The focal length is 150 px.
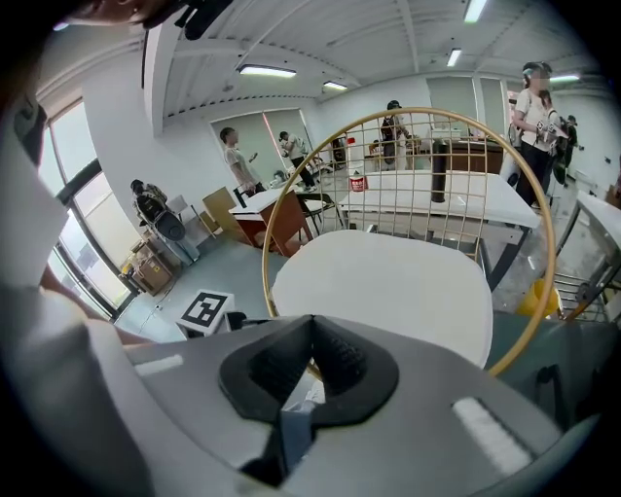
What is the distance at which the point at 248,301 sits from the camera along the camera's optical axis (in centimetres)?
104.6

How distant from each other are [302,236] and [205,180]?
2.639 m

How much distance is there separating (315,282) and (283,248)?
37.70 inches

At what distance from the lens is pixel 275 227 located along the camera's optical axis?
112.4cm

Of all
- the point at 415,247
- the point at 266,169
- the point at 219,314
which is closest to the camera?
the point at 219,314

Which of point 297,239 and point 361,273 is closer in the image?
point 361,273

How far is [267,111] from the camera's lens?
10.342ft

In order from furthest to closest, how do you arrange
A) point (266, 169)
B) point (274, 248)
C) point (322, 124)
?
point (322, 124) → point (266, 169) → point (274, 248)

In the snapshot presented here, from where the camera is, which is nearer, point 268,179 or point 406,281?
point 406,281

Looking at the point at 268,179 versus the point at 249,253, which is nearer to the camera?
the point at 249,253

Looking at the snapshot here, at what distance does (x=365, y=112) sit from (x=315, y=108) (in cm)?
199.4

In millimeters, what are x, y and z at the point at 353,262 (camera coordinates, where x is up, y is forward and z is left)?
(-29, 300, -91)

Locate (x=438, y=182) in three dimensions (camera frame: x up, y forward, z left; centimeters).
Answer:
(18.6, 31.3, -36.5)

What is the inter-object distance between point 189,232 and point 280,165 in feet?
10.381

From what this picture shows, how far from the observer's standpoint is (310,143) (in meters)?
4.661

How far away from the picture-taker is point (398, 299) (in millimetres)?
203

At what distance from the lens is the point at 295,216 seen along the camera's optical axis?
125.1 centimetres

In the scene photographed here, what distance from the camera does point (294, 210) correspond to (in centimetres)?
123.3

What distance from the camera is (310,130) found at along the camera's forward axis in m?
4.420

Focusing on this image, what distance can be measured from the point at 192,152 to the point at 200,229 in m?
1.628

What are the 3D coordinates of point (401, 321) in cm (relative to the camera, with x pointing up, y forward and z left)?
(-10.4, 17.6, -12.7)

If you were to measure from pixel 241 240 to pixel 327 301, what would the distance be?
2008mm

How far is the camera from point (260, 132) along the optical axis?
3.284 m
